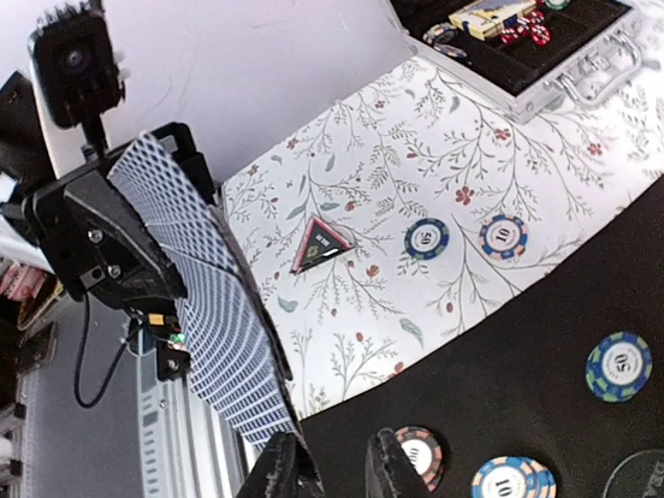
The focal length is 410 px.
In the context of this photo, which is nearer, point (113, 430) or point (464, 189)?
point (464, 189)

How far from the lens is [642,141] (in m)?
0.27

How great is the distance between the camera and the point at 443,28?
0.42 m

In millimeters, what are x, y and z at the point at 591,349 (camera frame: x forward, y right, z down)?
(231, 173, 68)

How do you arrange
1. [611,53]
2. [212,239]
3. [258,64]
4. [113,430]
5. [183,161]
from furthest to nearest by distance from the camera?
[258,64] → [113,430] → [611,53] → [183,161] → [212,239]

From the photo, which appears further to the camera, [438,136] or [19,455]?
[19,455]

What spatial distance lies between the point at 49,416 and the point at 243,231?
18.35 inches

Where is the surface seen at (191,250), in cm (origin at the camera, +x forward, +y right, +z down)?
(11.7, -4.2, 0.1)

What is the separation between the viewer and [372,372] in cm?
31.0

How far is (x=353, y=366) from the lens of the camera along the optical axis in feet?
1.05

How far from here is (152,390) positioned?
1.388ft

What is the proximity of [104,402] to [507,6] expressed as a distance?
28.01 inches

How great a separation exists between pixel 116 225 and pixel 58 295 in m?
0.69

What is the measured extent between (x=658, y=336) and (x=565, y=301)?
7.3 cm

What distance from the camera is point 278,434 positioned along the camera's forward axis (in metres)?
0.09

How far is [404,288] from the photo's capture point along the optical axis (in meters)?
0.33

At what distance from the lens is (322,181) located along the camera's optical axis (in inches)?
17.62

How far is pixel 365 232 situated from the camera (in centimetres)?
38.2

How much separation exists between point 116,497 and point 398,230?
437 millimetres

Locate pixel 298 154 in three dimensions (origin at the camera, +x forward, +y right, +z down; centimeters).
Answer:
(49.3, -4.1, -11.6)

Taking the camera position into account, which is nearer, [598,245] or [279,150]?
[598,245]

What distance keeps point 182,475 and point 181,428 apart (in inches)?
1.98

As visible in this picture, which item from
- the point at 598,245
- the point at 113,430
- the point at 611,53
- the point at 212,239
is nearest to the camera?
the point at 212,239
